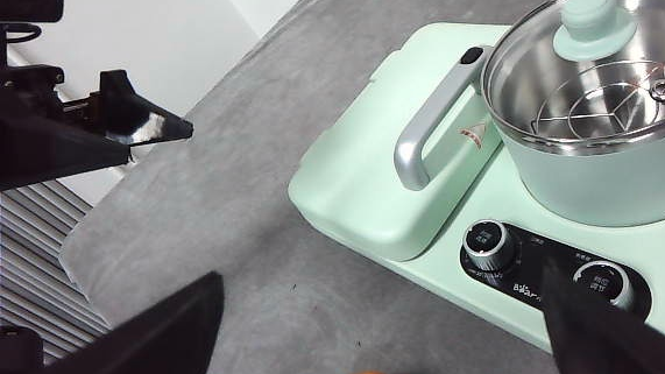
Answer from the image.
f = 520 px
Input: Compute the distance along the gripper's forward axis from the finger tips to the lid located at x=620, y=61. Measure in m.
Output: 0.225 m
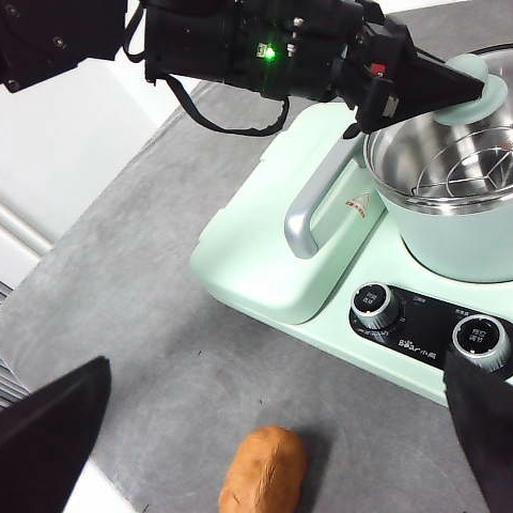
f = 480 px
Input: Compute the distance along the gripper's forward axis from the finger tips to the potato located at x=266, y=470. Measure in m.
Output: 0.174 m
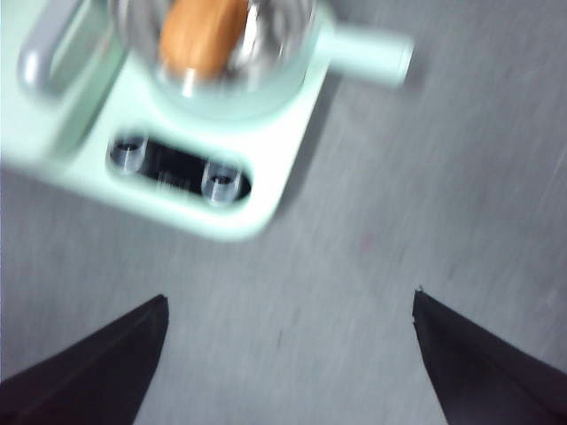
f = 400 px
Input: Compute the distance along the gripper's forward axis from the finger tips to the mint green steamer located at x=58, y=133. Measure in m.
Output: 0.230 m
